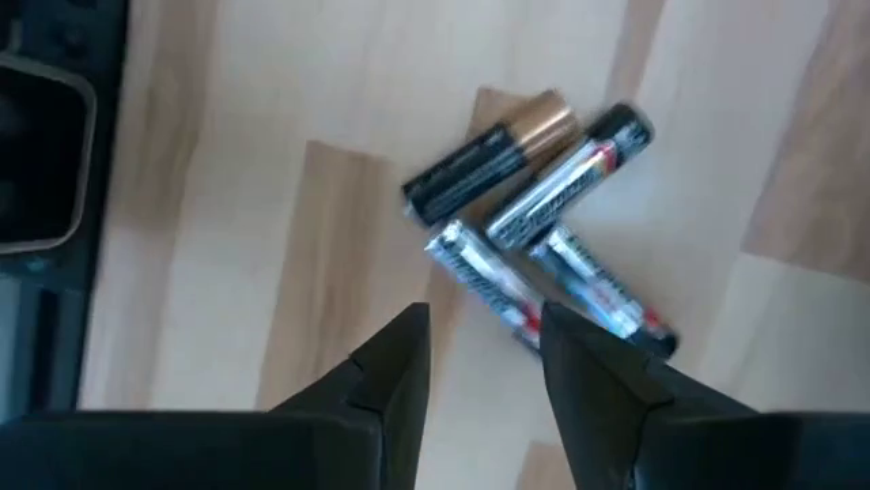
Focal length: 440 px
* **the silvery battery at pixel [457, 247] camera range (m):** 0.115
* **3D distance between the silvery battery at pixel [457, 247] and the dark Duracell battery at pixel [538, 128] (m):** 0.038
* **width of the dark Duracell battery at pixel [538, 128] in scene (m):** 0.013
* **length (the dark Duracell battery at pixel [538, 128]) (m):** 0.051
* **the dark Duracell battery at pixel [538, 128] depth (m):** 0.117
